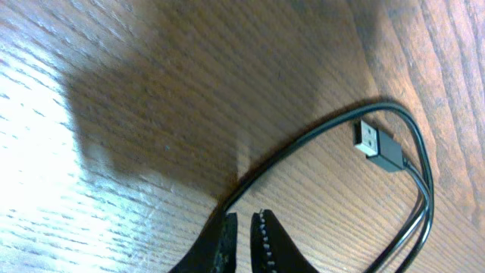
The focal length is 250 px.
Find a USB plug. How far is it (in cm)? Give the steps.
Location: (374, 142)
Edges: (370, 160), (386, 134)
Apparent span = √((386 − 370)² + (160 − 134)²) = 31 px
Physical span ≈ 1.5 cm
Distance = focal length × physical span / apparent span = 250 × 1.5 / 31 = 12.1 cm
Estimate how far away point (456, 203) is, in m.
0.185
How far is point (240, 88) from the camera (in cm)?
8.7
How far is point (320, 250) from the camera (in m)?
0.146
